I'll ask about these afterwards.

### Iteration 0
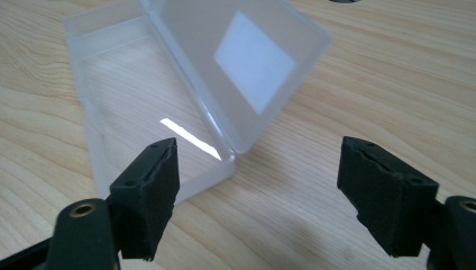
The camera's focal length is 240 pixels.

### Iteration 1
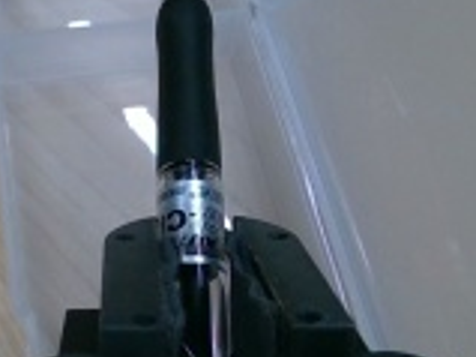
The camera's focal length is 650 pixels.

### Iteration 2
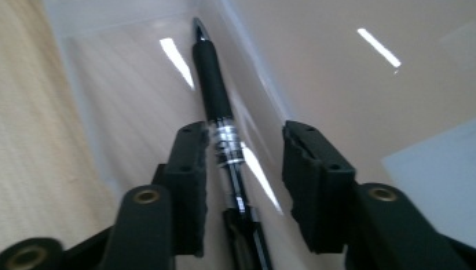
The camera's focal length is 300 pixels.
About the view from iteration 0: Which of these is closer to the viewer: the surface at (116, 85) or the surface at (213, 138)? The surface at (213, 138).
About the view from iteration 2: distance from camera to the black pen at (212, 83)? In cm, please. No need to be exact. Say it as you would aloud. Twelve centimetres.
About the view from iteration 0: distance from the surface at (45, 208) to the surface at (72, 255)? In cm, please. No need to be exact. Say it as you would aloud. Twelve centimetres.
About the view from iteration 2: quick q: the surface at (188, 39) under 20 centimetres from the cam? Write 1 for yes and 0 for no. 1
